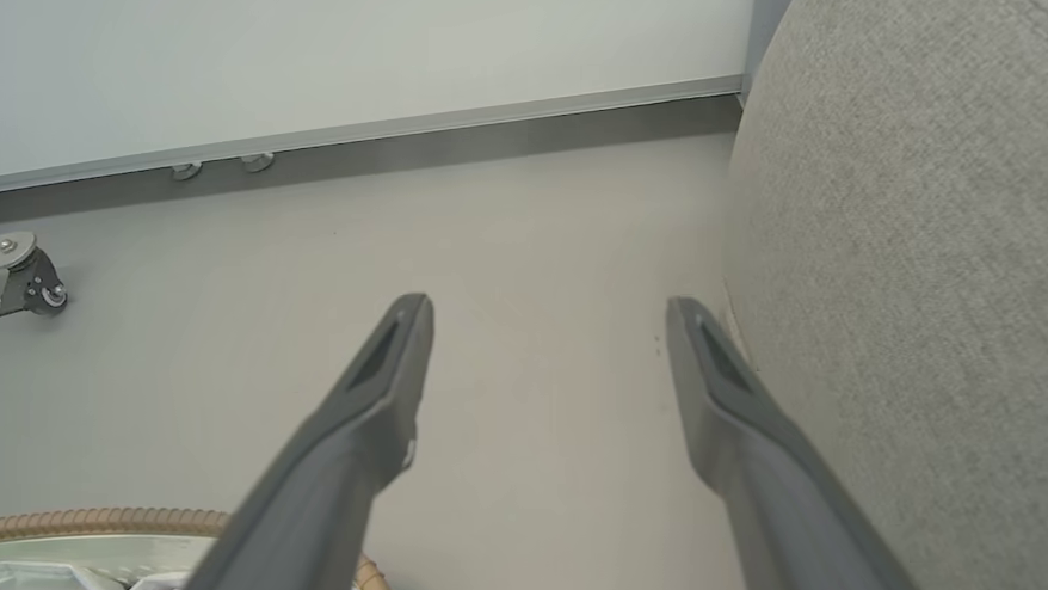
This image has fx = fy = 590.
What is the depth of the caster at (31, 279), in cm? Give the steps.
Physical size ≈ 5.9 cm
Endpoints: (31, 252), (32, 312)
Apparent size = √((32 − 31)² + (312 − 252)²) = 60 px
Depth = focal length × physical size / apparent size = 590 × 5.9 / 60 = 58.0 cm
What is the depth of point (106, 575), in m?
0.305
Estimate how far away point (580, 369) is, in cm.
46.7
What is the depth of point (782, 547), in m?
0.065
